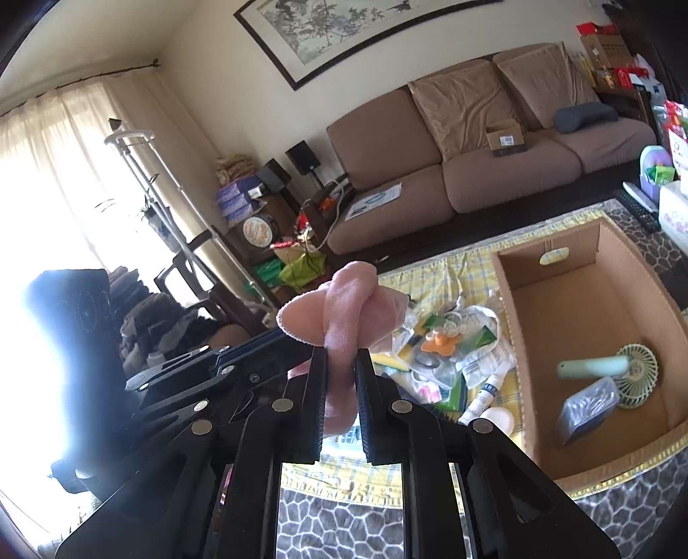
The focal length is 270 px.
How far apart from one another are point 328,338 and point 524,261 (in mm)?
398

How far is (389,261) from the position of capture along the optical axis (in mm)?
1227

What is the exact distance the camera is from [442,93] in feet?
3.521

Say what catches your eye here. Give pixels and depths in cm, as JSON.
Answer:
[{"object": "cardboard box", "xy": [559, 301], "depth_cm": 31.8}]

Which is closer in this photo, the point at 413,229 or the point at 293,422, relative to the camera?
the point at 293,422

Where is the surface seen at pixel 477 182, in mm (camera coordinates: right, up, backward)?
(550, 406, -886)

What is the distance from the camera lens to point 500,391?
288 millimetres

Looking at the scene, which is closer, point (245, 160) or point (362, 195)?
point (362, 195)

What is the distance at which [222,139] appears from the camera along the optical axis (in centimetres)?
183.4

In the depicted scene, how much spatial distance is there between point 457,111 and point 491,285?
46.05 inches

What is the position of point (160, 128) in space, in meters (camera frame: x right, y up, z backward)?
(-1.376, 1.219, -1.441)

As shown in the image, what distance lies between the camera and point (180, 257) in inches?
43.41

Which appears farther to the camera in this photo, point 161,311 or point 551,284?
point 161,311

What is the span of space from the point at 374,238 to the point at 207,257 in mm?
1197

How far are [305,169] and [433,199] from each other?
1.035 m

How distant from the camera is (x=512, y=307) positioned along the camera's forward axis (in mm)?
278

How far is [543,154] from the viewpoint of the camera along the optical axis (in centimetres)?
71.5

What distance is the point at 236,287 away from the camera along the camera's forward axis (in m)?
1.769
